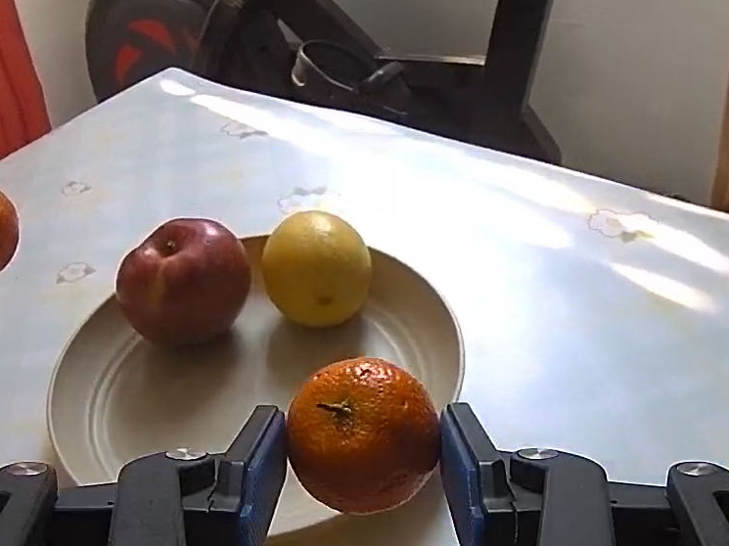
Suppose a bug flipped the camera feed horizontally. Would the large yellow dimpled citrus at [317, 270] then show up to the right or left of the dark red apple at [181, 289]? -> left
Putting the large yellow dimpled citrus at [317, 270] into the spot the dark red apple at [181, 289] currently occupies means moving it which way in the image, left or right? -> left
